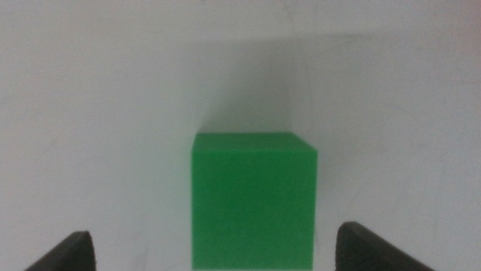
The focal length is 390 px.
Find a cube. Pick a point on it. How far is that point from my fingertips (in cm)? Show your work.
Where the fingertips would meet: pixel (218, 260), depth ~ 11.9 cm
Cube: pixel (252, 201), depth ~ 15.4 cm
Forward = object depth - fingertip depth = 15.4 - 11.9 = 3.5 cm
Right of the fingertips ~ 1.4 cm
Down from the fingertips ~ -1.4 cm
Distance = sqrt(forward**2 + right**2 + down**2) = sqrt(3.5**2 + 1.4**2 + (-1.4)**2) = 4.0 cm
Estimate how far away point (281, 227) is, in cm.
15.6
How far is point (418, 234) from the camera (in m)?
0.208
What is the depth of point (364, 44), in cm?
19.1
